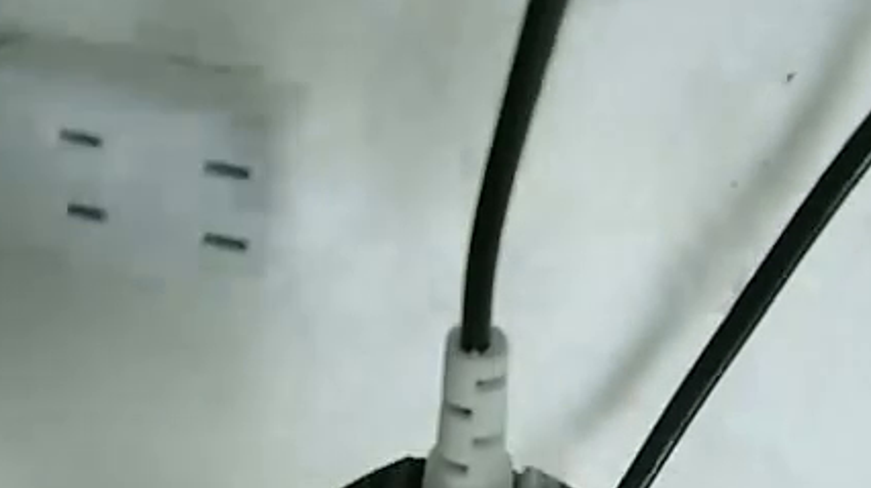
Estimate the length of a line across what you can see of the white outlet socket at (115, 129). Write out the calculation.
Real size: about 3.4 cm
Edge pixels: (101, 260), (125, 49)
Size in pixels = sqrt((125 - 101)^2 + (260 - 49)^2) = 212 px
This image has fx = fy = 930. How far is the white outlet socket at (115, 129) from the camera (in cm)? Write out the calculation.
Distance from the camera = focal length * real size / size in pixels = 930 * 3.4 / 212 = 14.9 cm
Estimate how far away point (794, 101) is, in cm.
14.9
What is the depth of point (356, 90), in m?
0.152
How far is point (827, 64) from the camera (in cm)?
14.6
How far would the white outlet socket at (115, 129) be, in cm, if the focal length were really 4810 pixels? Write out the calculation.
Distance from the camera = focal length * real size / size in pixels = 4810 * 3.4 / 212 = 77.1 cm
